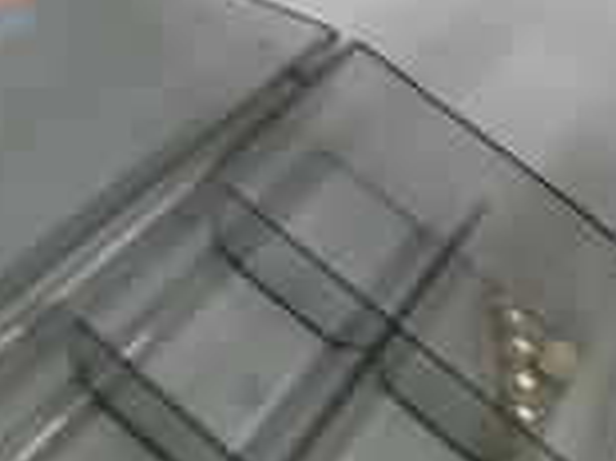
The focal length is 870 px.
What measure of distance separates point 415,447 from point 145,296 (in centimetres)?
8.5

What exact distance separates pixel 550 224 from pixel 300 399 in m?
0.091

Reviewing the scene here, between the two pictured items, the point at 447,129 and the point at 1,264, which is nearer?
the point at 1,264

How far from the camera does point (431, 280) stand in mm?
274

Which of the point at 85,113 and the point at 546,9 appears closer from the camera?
the point at 85,113

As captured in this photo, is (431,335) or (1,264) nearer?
(1,264)

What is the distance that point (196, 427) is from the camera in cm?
19.6

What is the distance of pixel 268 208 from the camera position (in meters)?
0.271

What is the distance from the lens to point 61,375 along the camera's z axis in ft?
0.700

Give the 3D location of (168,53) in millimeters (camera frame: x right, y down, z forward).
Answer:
(-48, -61, 292)

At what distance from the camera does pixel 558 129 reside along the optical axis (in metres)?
0.348

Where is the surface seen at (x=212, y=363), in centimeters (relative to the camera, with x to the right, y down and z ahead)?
(-2.6, 3.6, 23.4)

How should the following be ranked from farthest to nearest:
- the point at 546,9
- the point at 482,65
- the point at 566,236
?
the point at 546,9 > the point at 482,65 > the point at 566,236

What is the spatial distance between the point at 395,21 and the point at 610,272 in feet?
0.462

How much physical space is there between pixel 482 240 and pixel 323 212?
51 millimetres

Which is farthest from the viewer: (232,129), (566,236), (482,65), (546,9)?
(546,9)

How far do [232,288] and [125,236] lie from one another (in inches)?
2.50

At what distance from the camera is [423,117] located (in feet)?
0.863

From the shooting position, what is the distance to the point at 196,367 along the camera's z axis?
23.2 centimetres

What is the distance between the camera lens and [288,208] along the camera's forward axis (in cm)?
27.4

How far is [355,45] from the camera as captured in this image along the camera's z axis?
0.853 feet

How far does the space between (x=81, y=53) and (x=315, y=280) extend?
0.369 ft

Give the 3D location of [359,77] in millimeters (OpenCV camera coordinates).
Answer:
(15, -47, 266)
